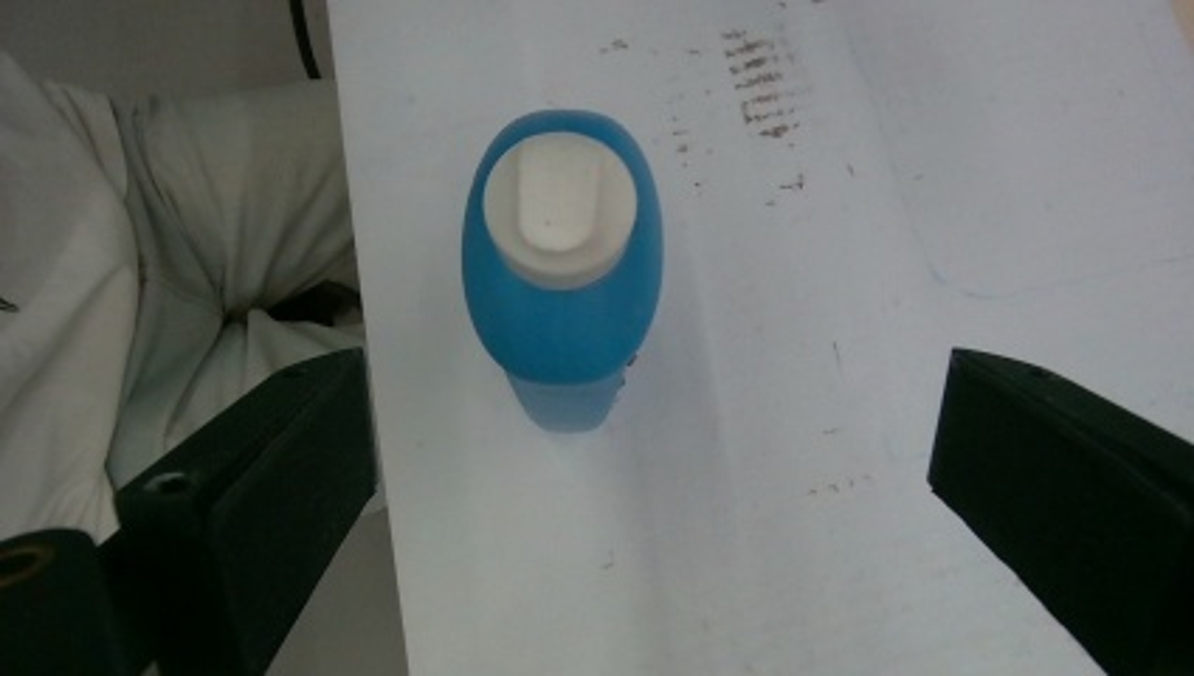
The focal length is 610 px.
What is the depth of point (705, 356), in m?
0.317
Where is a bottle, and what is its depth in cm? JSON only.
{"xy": [564, 302], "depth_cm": 14.3}
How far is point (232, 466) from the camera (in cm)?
6.4
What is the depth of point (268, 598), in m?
0.068
